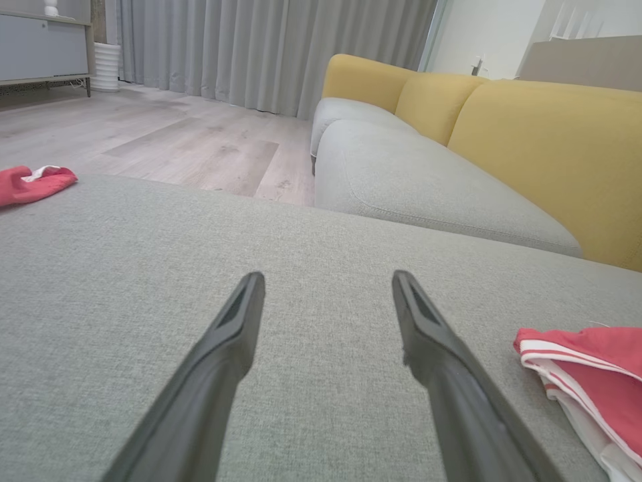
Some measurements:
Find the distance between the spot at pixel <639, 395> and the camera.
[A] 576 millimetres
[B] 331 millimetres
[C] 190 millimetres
[C] 190 millimetres
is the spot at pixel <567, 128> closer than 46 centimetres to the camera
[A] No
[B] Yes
[A] No
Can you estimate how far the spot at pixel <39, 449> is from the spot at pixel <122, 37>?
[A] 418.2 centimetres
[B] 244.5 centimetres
[A] 418.2 centimetres
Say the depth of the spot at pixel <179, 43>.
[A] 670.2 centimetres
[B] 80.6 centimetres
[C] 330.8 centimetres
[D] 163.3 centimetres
[C] 330.8 centimetres
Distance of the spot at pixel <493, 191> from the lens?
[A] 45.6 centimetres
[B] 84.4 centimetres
[B] 84.4 centimetres
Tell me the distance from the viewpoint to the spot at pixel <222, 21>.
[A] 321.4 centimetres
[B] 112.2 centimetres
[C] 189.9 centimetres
[A] 321.4 centimetres
